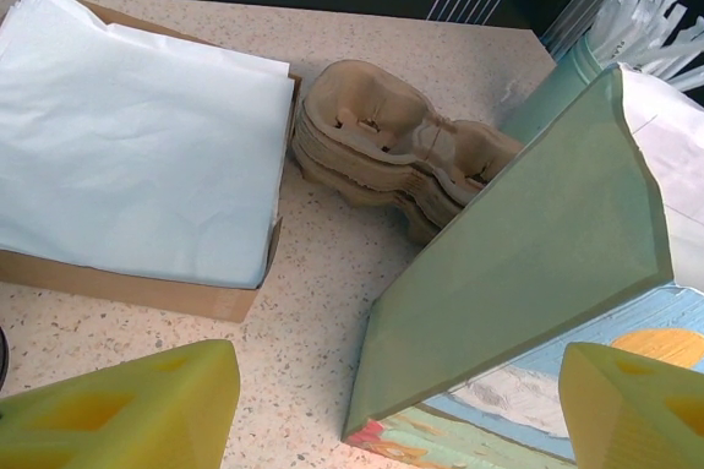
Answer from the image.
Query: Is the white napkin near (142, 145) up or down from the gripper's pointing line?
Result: down
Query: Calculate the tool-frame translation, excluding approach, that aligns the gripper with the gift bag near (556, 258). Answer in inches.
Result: right by 2.3 inches, down by 1.2 inches
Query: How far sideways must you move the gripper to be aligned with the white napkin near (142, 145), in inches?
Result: left by 7.2 inches
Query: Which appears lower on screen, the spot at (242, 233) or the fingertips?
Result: the fingertips
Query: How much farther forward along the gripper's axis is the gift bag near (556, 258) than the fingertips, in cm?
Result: 7.9 centimetres
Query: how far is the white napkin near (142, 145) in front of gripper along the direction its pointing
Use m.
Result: 0.243 metres
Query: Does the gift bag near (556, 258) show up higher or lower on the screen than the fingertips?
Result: higher
